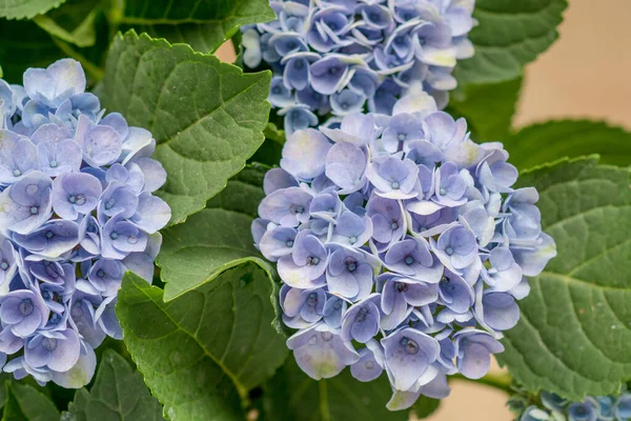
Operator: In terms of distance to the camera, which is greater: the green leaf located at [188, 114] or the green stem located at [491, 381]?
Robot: the green stem
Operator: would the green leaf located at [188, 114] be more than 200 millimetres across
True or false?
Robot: false
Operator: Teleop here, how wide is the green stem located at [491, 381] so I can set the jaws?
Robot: 7 millimetres
